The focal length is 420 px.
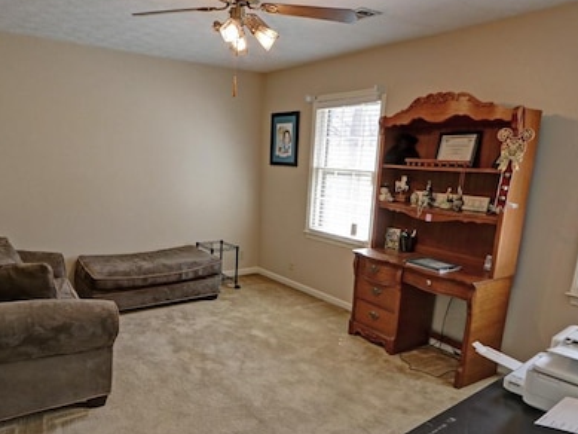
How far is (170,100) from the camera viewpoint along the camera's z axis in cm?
441

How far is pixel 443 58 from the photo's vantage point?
11.3ft

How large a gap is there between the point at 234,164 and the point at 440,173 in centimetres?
240

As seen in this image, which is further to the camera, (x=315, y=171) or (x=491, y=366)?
(x=315, y=171)

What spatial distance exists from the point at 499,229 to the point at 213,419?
2.11 meters

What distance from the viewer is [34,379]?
2056 mm

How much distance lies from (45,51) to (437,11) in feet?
10.4

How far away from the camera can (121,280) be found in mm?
3659

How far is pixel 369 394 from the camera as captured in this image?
270cm

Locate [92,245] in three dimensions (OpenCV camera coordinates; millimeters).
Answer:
(-1995, 294, 4090)

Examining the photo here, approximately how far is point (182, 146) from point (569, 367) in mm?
3978

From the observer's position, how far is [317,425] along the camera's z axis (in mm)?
2338

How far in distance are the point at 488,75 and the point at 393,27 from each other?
2.44ft

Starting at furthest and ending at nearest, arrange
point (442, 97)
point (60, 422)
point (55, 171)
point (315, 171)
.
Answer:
point (315, 171)
point (55, 171)
point (442, 97)
point (60, 422)

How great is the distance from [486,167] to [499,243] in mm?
595

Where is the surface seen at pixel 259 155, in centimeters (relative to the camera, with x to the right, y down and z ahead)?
(-39, -74, 522)

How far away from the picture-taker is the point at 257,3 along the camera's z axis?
229cm

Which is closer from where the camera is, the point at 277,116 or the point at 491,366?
the point at 491,366

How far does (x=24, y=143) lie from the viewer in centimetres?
362

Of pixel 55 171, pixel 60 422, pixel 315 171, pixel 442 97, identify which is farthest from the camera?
pixel 315 171

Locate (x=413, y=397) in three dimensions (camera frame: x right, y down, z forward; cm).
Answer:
(78, 115, 271)

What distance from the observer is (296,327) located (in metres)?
3.70

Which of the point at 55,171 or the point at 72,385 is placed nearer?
the point at 72,385
